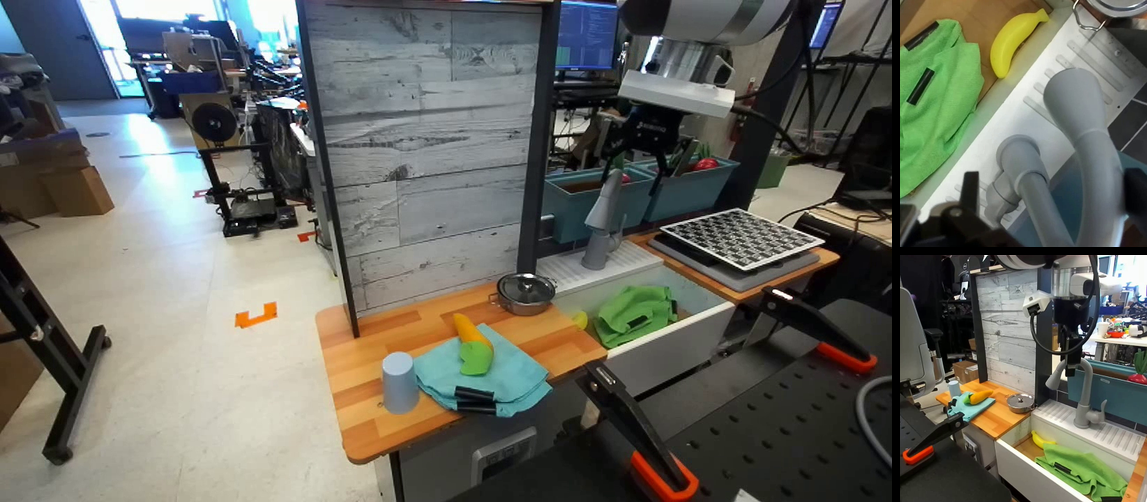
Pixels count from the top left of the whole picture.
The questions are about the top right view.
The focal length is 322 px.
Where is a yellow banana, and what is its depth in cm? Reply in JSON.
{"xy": [1014, 40], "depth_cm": 40.7}
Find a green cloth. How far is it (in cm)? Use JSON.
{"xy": [933, 110], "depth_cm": 40.5}
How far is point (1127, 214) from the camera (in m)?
0.162
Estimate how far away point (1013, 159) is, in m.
0.330
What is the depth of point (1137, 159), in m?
0.305
